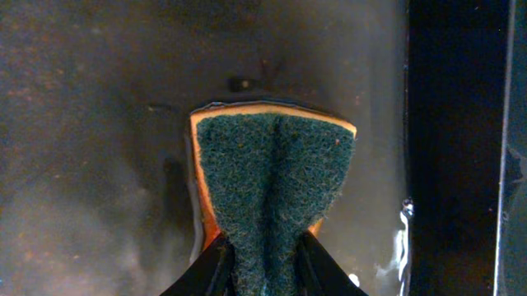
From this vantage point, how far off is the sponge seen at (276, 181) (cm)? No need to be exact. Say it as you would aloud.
Nine centimetres
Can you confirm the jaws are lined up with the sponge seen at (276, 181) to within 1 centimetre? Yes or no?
No
